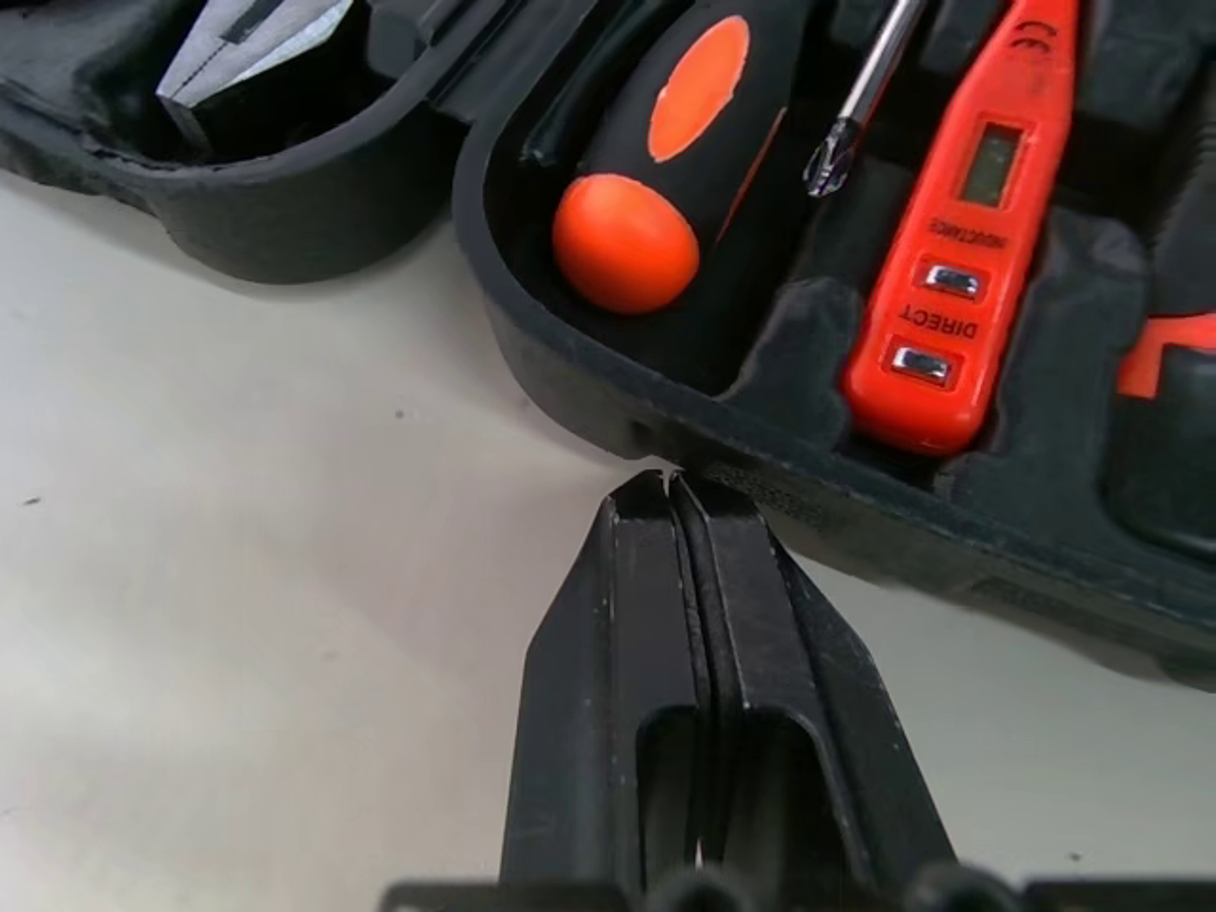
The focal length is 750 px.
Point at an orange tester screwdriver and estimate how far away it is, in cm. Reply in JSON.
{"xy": [960, 228], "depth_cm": 10.0}
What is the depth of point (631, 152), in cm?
10.0
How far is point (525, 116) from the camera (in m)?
0.100
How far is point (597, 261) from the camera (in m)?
0.100
